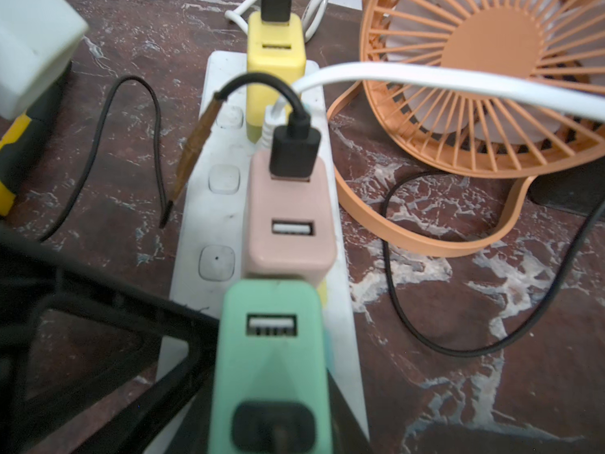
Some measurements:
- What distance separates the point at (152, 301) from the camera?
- Approximately 7.2 cm
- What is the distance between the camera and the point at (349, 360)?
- Approximately 10.8 cm
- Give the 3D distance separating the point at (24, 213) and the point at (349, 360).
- Approximately 18.3 cm
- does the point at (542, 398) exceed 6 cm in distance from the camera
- Yep
